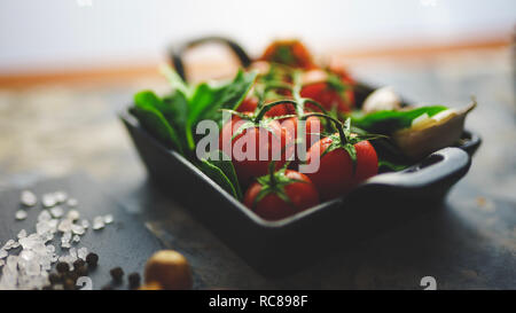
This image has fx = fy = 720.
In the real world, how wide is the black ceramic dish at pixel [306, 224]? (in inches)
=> 4.6 inches
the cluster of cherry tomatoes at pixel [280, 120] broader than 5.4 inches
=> no
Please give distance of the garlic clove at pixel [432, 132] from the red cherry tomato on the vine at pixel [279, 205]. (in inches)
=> 3.2 inches
